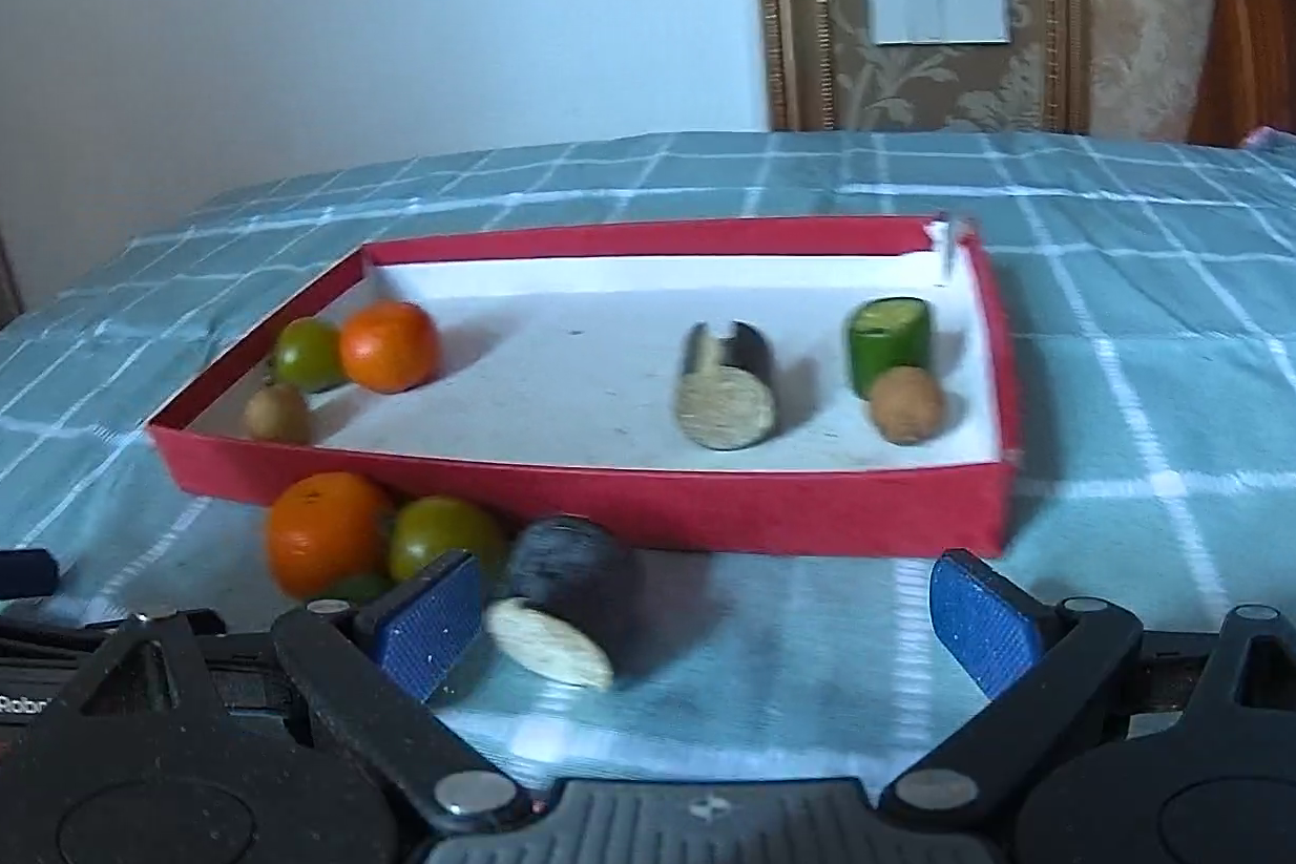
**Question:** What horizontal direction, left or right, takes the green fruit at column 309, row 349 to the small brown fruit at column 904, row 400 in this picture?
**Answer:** Right

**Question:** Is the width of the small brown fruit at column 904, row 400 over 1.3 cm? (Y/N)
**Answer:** Y

